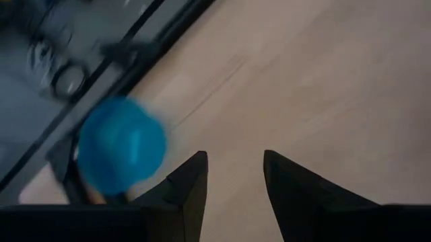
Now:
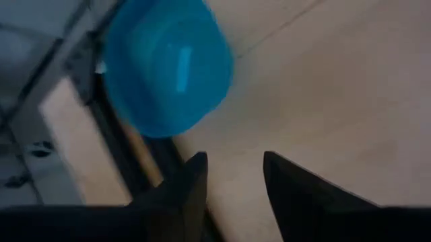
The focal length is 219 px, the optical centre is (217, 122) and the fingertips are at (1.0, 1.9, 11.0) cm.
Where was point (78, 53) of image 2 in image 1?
[59, 146]
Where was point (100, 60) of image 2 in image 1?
[76, 148]
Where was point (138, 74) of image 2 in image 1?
[104, 154]
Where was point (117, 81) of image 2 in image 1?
[88, 160]
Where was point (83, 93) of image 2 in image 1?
[59, 175]
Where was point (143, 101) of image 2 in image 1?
[106, 173]
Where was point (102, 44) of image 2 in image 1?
[78, 137]
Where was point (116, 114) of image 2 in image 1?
[86, 188]
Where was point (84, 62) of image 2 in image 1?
[63, 151]
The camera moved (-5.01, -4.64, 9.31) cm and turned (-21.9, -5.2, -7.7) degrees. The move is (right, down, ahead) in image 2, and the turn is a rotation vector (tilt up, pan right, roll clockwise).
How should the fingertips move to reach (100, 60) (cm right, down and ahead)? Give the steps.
Same point in image 1: (76, 148)
Lens distortion: small
Without the rotation = (76, 148) rotated by (21.9, 5.2, 7.7) degrees = (101, 46)
Disparity in y = 46 - 60 = -14 px
Pixels from centre = 46 - 122 = -76 px
Depth = (focal length * move down - pixels from centre * move ahead) / disparity = (219 * (-4.64) - (-76) * 9.31) / (-14) = (-1016.16 - (-707.56)) / (-14) = -308.6 / (-14) = 22.0 cm
Right of the camera ≈ -11.9 cm
Down from the camera ≈ -6.3 cm
From the fingertips = (right, down, depth) - fingertips = (-11.9, -6.3, 22.0) - (1.0, 1.9, 11.0) = (-12.9, -8.2, 11.0) cm
Would closing now pinch that exact spot? no
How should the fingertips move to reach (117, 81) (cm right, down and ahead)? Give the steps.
Same point in image 1: (88, 160)
Lens distortion: small, but the shift is too small to rely on once the turn is undone
Depth ≈ 22.1 cm
Right of the camera ≈ -10.1 cm
Down from the camera ≈ -4.3 cm
From the fingertips = (right, down, depth) - fingertips = (-10.1, -4.3, 22.1) - (1.0, 1.9, 11.0) = (-11.1, -6.2, 11.1) cm
Would closing now pinch that exact spot? no
